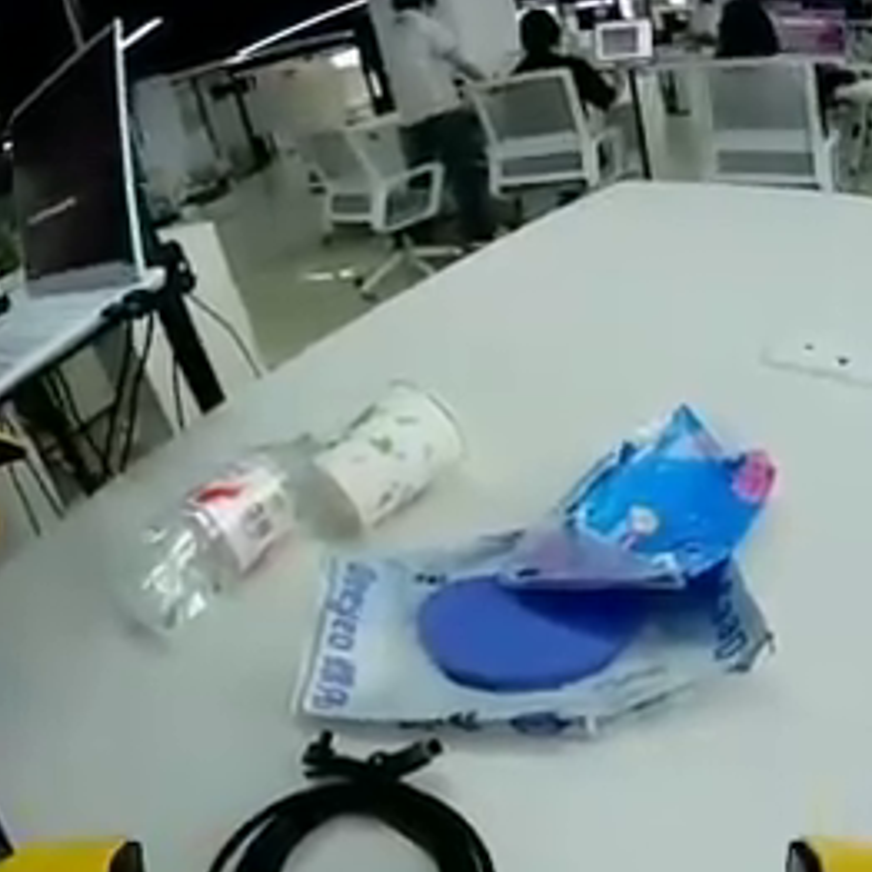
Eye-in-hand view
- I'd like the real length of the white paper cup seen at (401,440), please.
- Roughly 85mm
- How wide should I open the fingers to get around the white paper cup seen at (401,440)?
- Roughly 55mm
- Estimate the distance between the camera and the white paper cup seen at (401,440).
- Roughly 404mm
